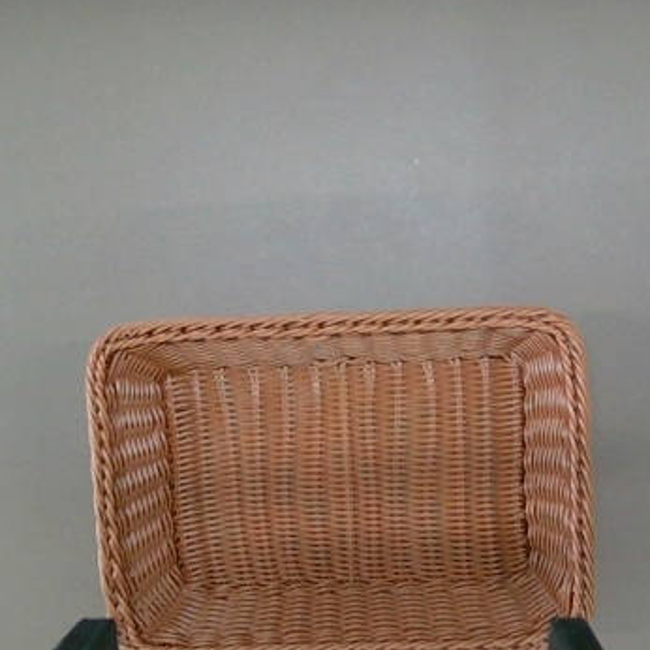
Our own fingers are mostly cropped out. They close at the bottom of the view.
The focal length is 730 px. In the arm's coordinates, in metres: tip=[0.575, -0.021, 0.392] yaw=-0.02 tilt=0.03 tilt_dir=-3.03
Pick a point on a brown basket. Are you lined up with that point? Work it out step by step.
Brown basket: pixel (352, 487)
Where the gripper would land: (386, 394)
Offset right in the picture ≈ -0.027 m
Offset up in the picture ≈ -0.072 m
Picture right, in the arm's axes = (cos(yaw), sin(yaw)) = (cos(-0.02), sin(-0.02)) = (1.000, -0.020)
Picture up, in the arm's axes = (-sin(yaw), cos(yaw)) = (0.020, 1.000)
Move = offset right × picture right + offset up × picture up = -0.027 × (1.000, -0.020) + (-0.072) × (0.020, 1.000) = (-0.028, -0.071) m
Goal = tip + move = (0.575, -0.021) + (-0.028, -0.071) = (0.547, -0.092) m
Length of the move = √((-0.028)² + (-0.071)²) = 0.076 m
Lined up (within 0.02 m)? 0.076 ≥ 0.02, so no
